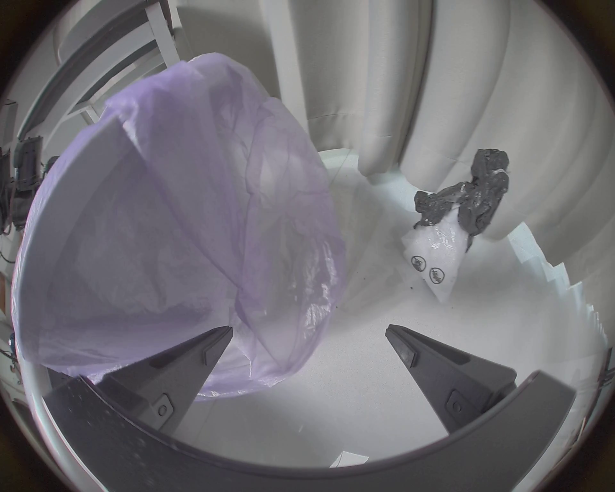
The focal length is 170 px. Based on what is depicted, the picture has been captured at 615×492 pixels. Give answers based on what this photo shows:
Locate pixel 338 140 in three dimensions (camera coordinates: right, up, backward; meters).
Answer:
(0.068, 0.228, -0.316)

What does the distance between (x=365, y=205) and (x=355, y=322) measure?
201mm

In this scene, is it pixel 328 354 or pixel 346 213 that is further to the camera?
pixel 346 213

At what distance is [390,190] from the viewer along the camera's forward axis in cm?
30.2

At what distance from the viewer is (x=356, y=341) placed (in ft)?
0.662

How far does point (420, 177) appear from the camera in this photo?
0.801ft

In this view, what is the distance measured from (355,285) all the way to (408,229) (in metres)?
0.139

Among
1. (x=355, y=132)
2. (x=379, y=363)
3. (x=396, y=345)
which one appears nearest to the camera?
(x=396, y=345)

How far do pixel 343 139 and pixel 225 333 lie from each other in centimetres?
38.5

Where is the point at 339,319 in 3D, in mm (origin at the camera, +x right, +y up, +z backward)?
(45, -102, -218)

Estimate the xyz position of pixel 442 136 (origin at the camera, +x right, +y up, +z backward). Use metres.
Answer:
(0.194, 0.157, -0.169)

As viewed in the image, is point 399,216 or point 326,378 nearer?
point 326,378

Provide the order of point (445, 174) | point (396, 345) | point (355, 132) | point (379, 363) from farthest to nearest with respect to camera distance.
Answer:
point (355, 132)
point (445, 174)
point (379, 363)
point (396, 345)

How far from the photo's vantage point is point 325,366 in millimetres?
191

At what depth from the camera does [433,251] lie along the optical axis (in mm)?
187

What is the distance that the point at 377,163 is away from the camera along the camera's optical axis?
256 millimetres

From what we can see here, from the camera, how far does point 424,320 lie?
7.76 inches

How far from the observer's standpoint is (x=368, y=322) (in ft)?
0.691

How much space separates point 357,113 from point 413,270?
0.971ft

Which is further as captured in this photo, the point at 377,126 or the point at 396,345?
the point at 377,126

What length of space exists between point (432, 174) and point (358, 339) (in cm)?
28.3

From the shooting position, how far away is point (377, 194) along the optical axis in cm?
30.1

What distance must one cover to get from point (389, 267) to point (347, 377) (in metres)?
0.168
